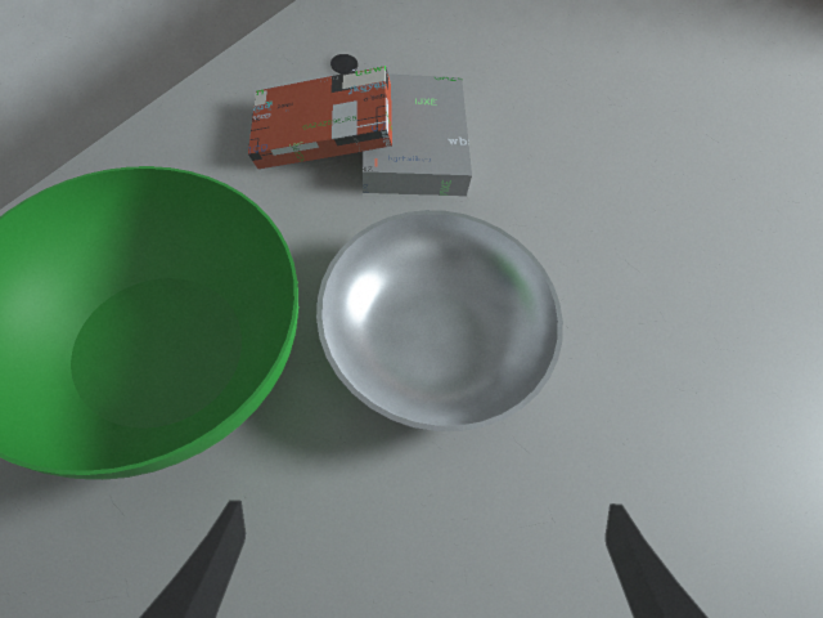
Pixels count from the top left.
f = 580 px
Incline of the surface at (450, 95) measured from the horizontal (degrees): 0 deg
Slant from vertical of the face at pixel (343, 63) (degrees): 90 deg
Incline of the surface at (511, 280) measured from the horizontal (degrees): 48 deg
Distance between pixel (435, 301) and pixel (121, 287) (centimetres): 19.0 cm
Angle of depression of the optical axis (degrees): 62 deg
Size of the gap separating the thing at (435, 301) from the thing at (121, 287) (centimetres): 1.2 cm
